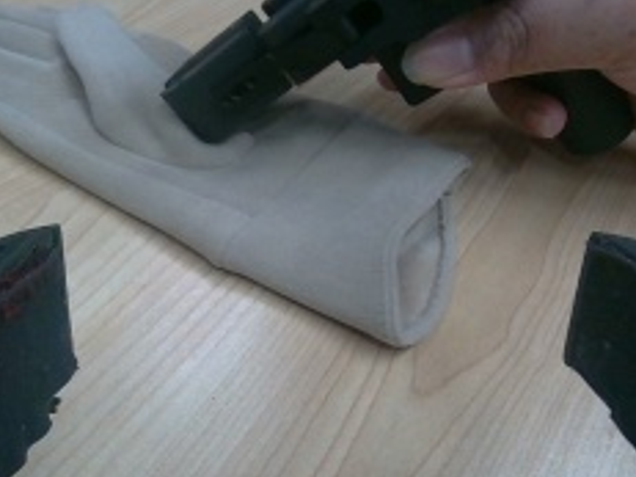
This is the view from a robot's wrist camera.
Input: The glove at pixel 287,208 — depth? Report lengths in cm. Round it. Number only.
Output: 19
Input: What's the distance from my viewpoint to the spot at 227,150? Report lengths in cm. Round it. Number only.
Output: 21
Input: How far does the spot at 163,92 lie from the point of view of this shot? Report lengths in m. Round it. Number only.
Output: 0.20
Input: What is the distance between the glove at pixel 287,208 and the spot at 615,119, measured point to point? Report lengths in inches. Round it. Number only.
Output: 4
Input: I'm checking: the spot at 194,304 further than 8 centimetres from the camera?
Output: yes
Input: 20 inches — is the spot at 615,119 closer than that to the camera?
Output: yes
